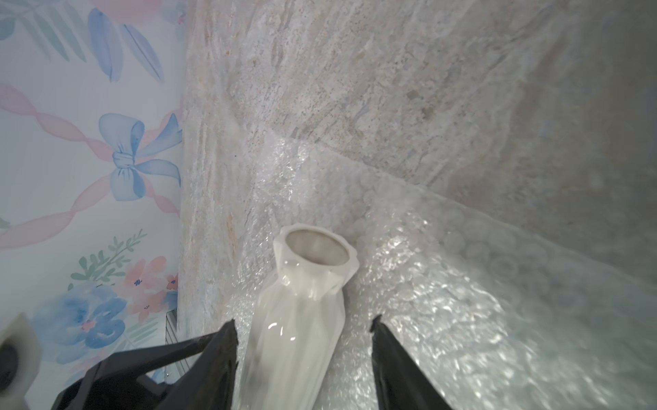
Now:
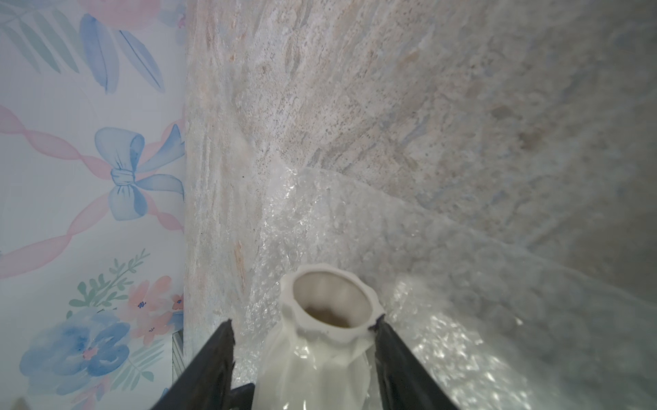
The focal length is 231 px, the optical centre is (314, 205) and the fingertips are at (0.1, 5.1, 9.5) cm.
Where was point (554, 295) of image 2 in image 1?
[446, 220]
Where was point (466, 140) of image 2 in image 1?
[392, 115]
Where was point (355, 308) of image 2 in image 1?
[328, 253]
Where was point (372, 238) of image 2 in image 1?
[338, 194]
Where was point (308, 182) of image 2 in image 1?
[292, 151]
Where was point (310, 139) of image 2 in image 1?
[290, 120]
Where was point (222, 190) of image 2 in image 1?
[217, 170]
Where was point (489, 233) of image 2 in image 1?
[405, 179]
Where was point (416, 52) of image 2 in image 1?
[363, 51]
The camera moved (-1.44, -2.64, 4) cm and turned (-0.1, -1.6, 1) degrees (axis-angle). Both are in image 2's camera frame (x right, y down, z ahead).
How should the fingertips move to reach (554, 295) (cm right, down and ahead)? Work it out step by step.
Same point in image 1: (446, 220)
Lens distortion: small
Without the rotation = (446, 220) rotated by (0.1, 1.6, -1) degrees = (455, 217)
Parallax in x = 455 - 554 = -99 px
Pixels from centre = 455 - 314 = 141 px
Depth = (focal length × move right - pixels from centre × move ahead) / parallax = (231 × (-1.44) - 141 × 4) / (-99) = (-332.64 - 564) / (-99) = -896.64 / (-99) = 9.1 cm
Right of the camera ≈ 9.5 cm
Down from the camera ≈ 3.3 cm
From the fingertips = (right, down, depth) - fingertips = (9.5, 3.3, 9.1) - (0.1, 5.1, 9.5) = (9.4, -1.8, -0.4) cm
Is that point where the fingertips would close? no
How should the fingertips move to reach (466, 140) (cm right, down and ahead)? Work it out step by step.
Same point in image 1: (392, 115)
Lens distortion: small
Without the rotation = (392, 115) rotated by (0.1, 1.6, -1) degrees = (398, 112)
Parallax in x = 398 - 466 = -68 px
Pixels from centre = 398 - 314 = 84 px
Depth = (focal length × move right - pixels from centre × move ahead) / parallax = (231 × (-1.44) - 84 × 4) / (-68) = (-332.64 - 336) / (-68) = -668.64 / (-68) = 9.8 cm
Right of the camera ≈ 6.5 cm
Down from the camera ≈ -2.6 cm
From the fingertips = (right, down, depth) - fingertips = (6.5, -2.6, 9.8) - (0.1, 5.1, 9.5) = (6.4, -7.7, 0.3) cm
Is that point where the fingertips would close? no
